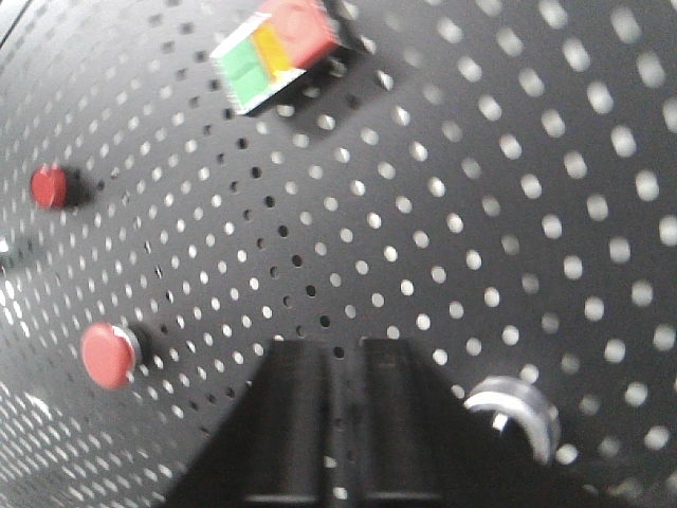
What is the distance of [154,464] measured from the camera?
339 mm

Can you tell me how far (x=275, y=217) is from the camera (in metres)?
0.255

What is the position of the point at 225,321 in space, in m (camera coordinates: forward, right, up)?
(0.285, -0.061, -0.045)

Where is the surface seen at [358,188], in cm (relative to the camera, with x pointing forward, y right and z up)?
(22.7, 0.9, 2.1)

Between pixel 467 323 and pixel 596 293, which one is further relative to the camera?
pixel 467 323

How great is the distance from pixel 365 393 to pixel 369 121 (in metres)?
0.146

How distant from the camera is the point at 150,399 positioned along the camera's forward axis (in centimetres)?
33.2

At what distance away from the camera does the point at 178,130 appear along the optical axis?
0.283 m

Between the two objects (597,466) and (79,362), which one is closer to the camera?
(597,466)

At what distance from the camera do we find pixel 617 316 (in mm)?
181

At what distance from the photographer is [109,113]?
0.312 metres

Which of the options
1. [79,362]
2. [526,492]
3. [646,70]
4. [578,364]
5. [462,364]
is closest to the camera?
[526,492]

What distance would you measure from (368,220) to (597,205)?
89mm

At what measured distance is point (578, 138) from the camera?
0.178m

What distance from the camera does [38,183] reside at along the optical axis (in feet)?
1.132

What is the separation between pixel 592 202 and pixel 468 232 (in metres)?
0.044

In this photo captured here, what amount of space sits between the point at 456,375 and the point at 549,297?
0.052 meters
